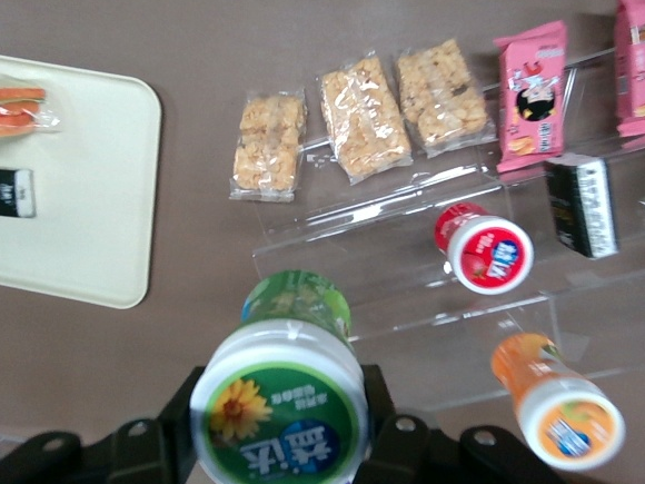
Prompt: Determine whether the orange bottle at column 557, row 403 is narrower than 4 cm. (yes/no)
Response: No.

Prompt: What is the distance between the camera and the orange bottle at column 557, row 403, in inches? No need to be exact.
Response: About 10 in.

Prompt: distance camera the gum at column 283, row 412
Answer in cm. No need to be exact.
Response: Estimated at 12 cm.

